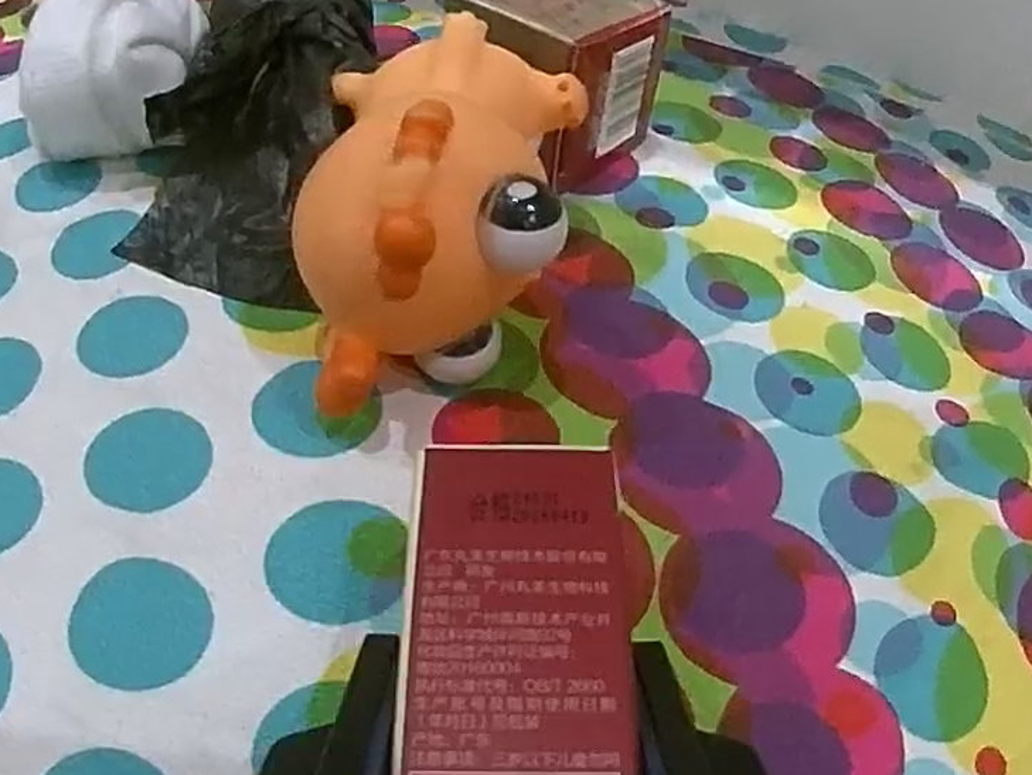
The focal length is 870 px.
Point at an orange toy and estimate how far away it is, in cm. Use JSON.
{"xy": [425, 217], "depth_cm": 12.8}
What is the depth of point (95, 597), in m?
0.132
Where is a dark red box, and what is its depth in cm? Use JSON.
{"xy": [520, 767], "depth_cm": 9.3}
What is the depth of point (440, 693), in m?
0.099
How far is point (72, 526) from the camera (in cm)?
14.0
